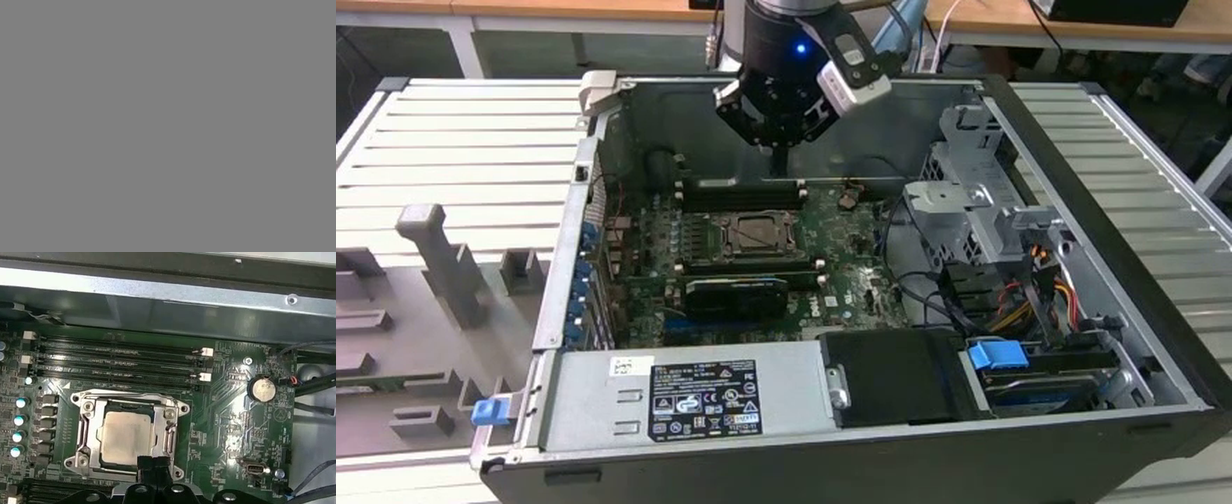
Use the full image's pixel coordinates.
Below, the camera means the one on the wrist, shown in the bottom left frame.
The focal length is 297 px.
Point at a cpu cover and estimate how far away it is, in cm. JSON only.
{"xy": [123, 399], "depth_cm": 25.0}
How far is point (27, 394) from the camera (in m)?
0.256
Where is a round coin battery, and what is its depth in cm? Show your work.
Location: (263, 388)
Edge pixels: (247, 388), (276, 388)
Size in the image = 276 - 247 = 29 px
True size ≈ 2.4 cm
Distance from the camera = focal length * true size / size in the image = 297 * 2.4 / 29 = 24.6 cm
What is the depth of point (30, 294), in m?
0.183
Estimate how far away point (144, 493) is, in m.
0.112
